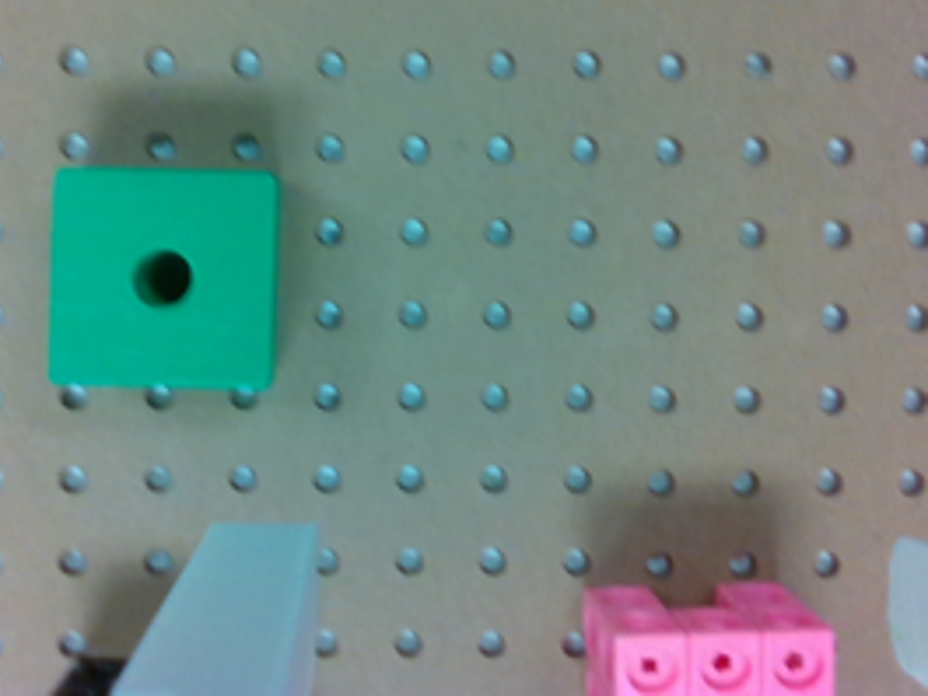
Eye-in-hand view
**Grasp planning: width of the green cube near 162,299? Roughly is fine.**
6 centimeters

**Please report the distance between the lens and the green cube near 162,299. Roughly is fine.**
30 centimeters

